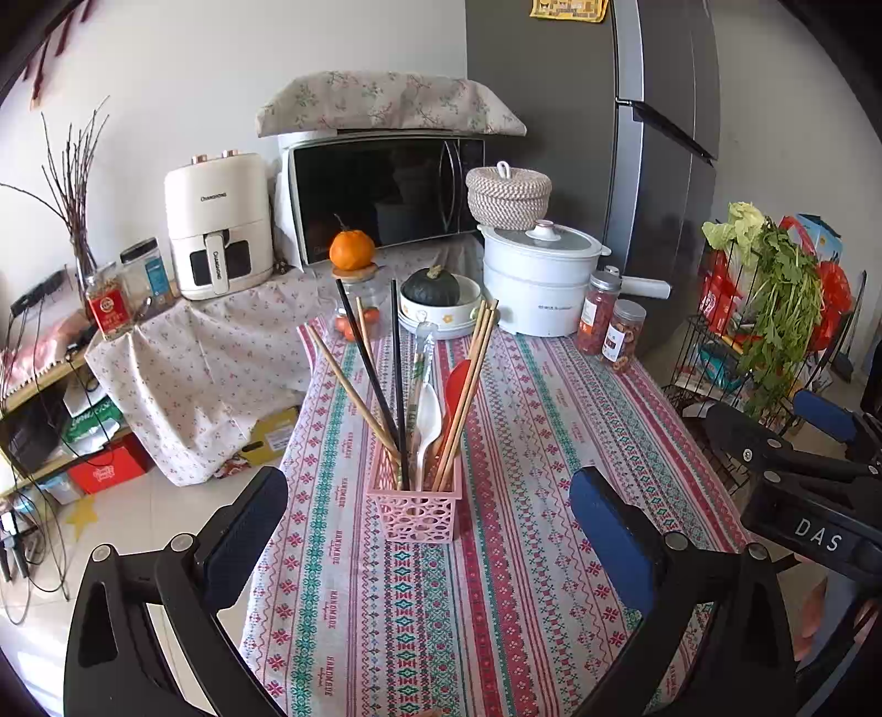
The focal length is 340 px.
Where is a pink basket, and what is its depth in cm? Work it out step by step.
Location: (412, 516)
Endpoints: (366, 488), (456, 503)
Size in the image = √((456 - 366)² + (503 - 488)²) = 91 px
Actual size ≈ 7.5 cm
Depth = focal length · actual size / size in the image = 340 · 7.5 / 91 = 28.0 cm
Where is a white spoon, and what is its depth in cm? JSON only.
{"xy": [430, 407], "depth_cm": 29.5}
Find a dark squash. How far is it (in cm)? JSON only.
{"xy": [430, 287], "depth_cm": 57.9}
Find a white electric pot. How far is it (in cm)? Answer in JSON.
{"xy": [537, 272], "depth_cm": 53.0}
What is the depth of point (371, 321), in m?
0.655
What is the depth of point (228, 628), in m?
0.422
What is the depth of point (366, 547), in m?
0.313
